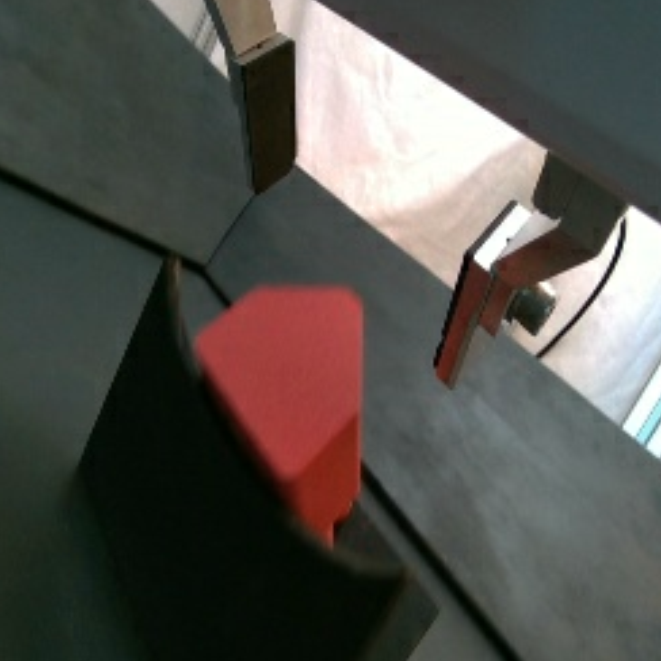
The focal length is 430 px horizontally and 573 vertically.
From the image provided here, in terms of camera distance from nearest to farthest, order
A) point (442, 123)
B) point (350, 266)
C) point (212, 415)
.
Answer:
1. point (212, 415)
2. point (350, 266)
3. point (442, 123)

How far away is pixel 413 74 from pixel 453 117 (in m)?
0.10

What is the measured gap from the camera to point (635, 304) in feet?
1.54

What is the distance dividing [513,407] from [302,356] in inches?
12.19

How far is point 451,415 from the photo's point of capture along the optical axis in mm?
377

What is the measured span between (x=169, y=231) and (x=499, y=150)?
0.41 m

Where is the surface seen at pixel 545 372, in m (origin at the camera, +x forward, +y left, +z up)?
(0.409, -0.207, -0.030)

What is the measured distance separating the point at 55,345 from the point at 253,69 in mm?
161

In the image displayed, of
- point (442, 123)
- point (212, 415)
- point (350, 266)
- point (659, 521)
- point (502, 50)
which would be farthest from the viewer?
point (442, 123)

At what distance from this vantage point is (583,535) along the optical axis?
32.0 centimetres

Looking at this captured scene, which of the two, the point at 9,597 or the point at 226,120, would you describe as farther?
the point at 226,120

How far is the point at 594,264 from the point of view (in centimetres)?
50.2

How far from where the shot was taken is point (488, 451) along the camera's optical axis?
0.36 metres

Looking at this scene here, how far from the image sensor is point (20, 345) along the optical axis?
20.0 cm

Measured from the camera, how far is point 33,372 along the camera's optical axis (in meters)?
0.19

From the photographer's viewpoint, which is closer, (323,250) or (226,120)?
(323,250)

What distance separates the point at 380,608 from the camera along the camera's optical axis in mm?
99

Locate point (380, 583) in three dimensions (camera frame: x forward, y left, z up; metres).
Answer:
(0.099, -0.012, -0.045)

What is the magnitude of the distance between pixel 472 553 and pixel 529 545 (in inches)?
1.73

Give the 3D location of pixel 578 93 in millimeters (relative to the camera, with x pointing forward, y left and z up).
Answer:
(63, -37, 26)

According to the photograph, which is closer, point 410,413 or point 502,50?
point 502,50

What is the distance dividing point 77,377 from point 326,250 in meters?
0.33

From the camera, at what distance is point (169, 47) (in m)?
0.47
